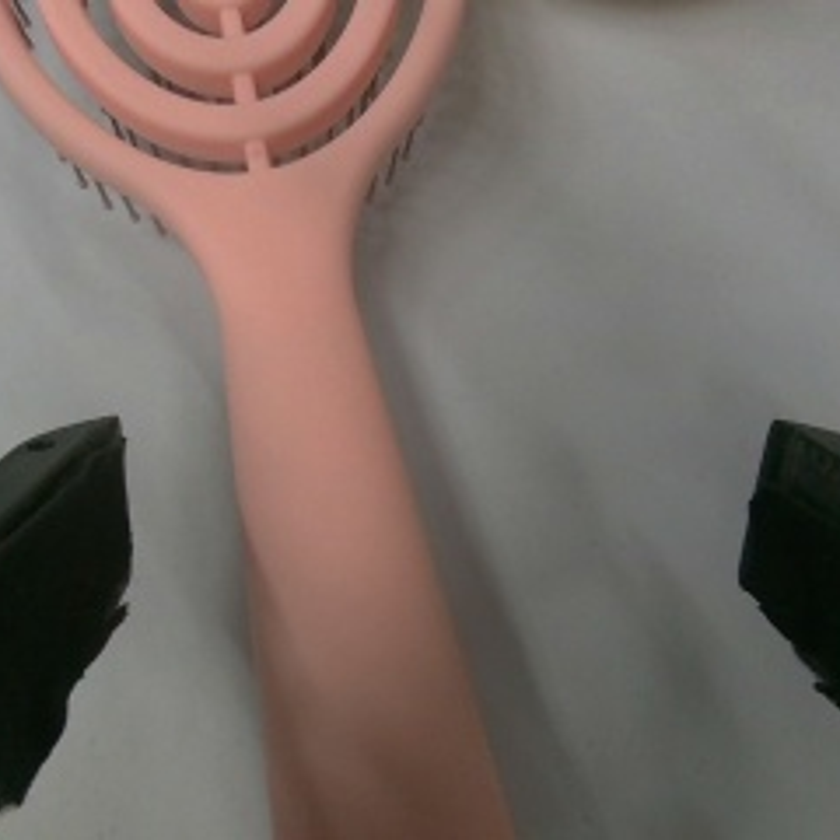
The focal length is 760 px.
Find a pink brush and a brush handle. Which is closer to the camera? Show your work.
Pink brush: at (260, 96), depth ≈ 10.7 cm
Brush handle: at (379, 743), depth ≈ 8.4 cm
Depths: 8.4 < 10.7
Closer: brush handle
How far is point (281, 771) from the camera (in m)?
0.086
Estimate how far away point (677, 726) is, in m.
0.112
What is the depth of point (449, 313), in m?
0.126
